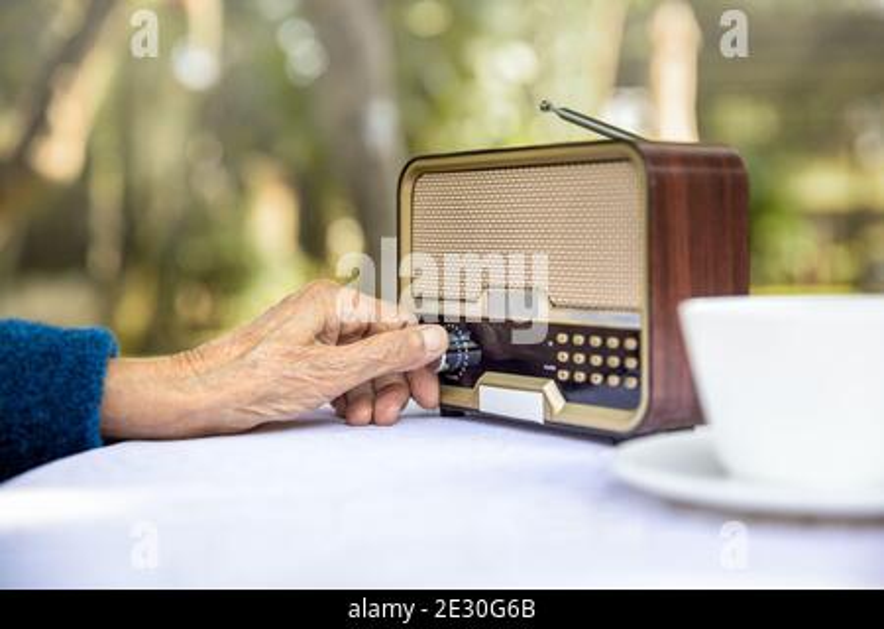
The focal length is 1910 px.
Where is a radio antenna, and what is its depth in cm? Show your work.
Pixel: (590, 122)
Endpoints: (541, 105), (643, 140)
Apparent span = √((643 - 541)² + (140 - 105)²) = 108 px
Actual span ≈ 6.4 cm
Distance = focal length · actual span / apparent span = 1910 · 6.4 / 108 = 113.2 cm
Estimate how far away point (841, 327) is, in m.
0.861
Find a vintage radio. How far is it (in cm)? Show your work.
Pixel: (580, 274)
Endpoints: (403, 297), (745, 246)
Apparent span = √((745 - 403)² + (297 - 246)²) = 346 px
Actual span ≈ 20.4 cm
Distance = focal length · actual span / apparent span = 1910 · 20.4 / 346 = 112.6 cm
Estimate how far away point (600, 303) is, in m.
1.102
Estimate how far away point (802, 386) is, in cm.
87.1
